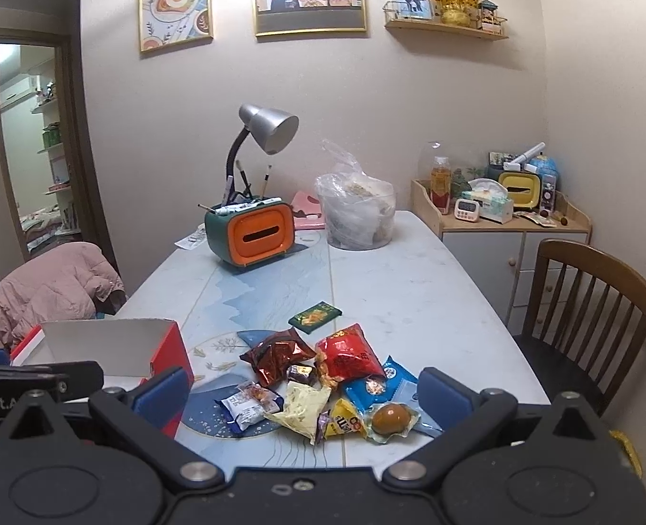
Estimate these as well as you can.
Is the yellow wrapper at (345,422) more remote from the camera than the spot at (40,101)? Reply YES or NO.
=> NO.
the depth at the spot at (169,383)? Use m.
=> It's roughly 0.107 metres from the lens.
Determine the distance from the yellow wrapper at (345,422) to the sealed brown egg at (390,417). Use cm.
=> Looks like 5.4 centimetres.
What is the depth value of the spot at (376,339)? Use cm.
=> Roughly 56.4 centimetres.
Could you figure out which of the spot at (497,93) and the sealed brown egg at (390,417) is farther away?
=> The more distant is the spot at (497,93).
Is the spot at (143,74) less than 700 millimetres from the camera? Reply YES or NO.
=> NO.
